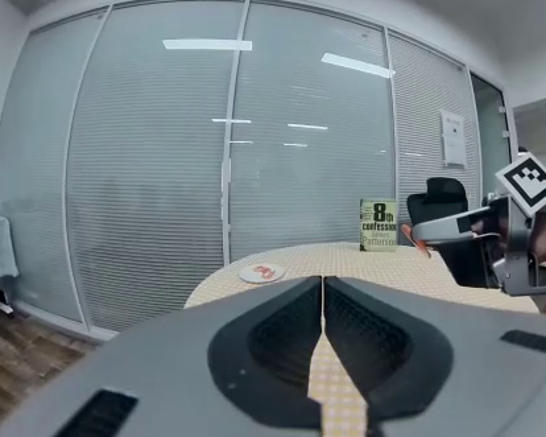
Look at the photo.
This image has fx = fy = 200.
pixel [219, 119] vs pixel [447, 170] nearer: pixel [219, 119]
d(pixel [368, 160], pixel [447, 170]): 31.6 inches
pixel [259, 242] camera range: 45.3 inches
